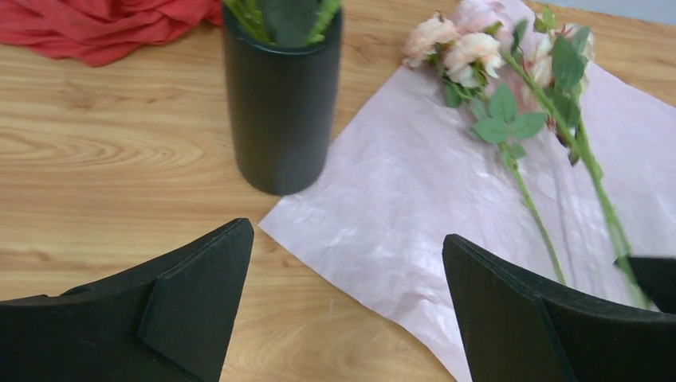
> After img = np.flipud(img), which side of the vase at pixel x=280, y=79 is the bouquet at pixel x=465, y=44 on, left or right?
[A] right [B] left
A
> Shifting my gaze from the bouquet at pixel x=465, y=44 to the vase at pixel x=280, y=79 in this shot, do my eyes move left or right?
[A] right [B] left
B
> Where, left or right, would the red cloth at pixel x=92, y=31 be in a left-right mirrored copy of the picture?
[A] right [B] left
A
